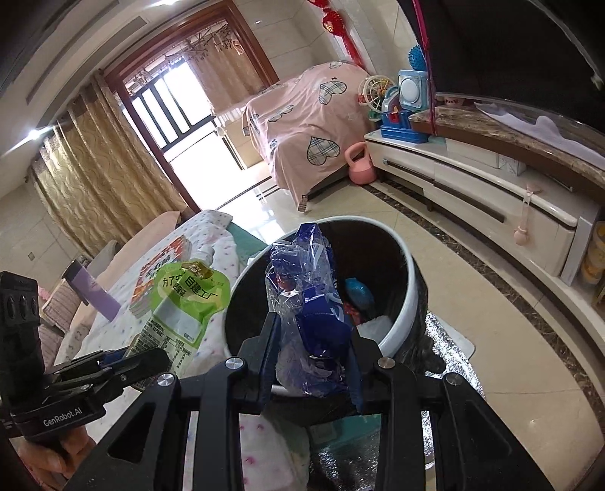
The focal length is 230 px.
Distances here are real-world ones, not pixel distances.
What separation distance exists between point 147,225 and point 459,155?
2400 millimetres

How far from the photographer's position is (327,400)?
0.142 meters

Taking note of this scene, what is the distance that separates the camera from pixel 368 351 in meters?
0.083

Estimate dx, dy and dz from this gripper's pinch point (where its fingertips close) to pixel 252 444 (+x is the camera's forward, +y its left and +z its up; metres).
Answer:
(0.018, 0.047, -0.121)

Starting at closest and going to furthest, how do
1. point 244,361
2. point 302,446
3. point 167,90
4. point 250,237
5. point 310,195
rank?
point 244,361, point 302,446, point 250,237, point 310,195, point 167,90

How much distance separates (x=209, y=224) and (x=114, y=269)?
163.4cm

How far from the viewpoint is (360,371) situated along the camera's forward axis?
72mm

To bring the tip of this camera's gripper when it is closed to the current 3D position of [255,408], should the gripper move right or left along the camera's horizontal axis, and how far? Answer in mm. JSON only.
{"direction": "left", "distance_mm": 18}

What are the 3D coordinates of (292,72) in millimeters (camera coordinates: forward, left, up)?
(1685, 141, 1773)

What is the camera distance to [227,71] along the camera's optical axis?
7.827 ft

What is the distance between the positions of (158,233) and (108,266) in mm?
756

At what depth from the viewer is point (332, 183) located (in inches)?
59.51

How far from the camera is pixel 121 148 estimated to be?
1.498 metres

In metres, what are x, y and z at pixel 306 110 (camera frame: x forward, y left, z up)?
(1.269, 0.003, 0.946)

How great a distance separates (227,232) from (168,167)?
2.009 meters

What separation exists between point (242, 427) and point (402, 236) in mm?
929

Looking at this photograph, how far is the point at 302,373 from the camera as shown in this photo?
10.6 cm

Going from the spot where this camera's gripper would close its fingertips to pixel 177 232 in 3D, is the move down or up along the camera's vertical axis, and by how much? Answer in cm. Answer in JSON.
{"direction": "up", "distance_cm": 12.0}

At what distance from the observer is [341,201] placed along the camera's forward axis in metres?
1.350

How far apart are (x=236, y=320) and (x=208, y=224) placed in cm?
40.5

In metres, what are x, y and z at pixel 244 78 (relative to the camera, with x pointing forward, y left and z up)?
(2.538, 0.907, 2.630)

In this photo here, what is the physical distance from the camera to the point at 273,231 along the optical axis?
147.1 cm

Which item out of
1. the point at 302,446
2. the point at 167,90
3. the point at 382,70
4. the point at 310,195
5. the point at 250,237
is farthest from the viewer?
the point at 167,90

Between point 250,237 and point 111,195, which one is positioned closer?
point 250,237

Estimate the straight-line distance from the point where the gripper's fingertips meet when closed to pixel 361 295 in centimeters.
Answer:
20.3

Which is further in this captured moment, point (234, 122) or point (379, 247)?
point (234, 122)
